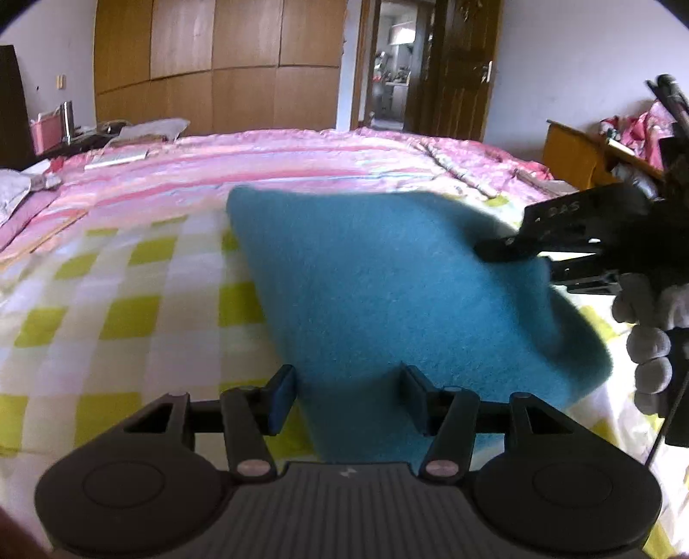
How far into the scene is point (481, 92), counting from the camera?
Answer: 1873 millimeters
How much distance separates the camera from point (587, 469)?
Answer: 48 millimeters
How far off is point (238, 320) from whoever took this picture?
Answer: 240 millimeters
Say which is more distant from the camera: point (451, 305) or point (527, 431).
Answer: point (451, 305)
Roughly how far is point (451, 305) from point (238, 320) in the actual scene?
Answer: 158 millimeters
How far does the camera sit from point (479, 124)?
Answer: 2014 millimeters
